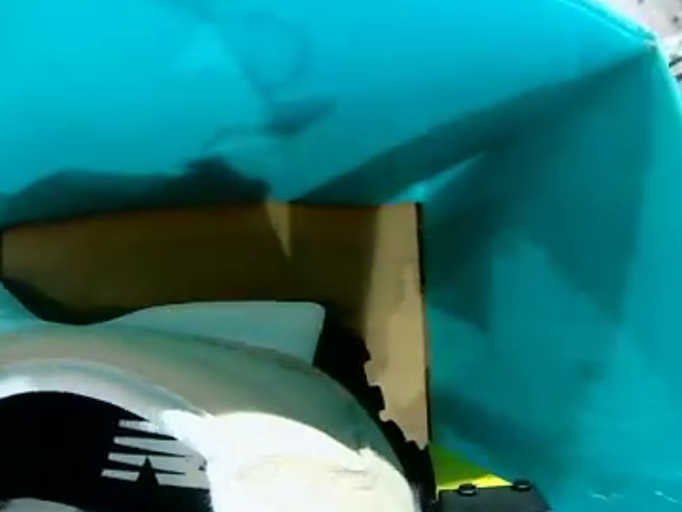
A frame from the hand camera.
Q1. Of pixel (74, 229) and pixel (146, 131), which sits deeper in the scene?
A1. Pixel (74, 229)

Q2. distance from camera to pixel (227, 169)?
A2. Roughly 13.2 centimetres

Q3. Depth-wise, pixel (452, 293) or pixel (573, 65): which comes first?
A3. Pixel (573, 65)

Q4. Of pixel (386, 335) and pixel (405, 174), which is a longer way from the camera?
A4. Pixel (386, 335)

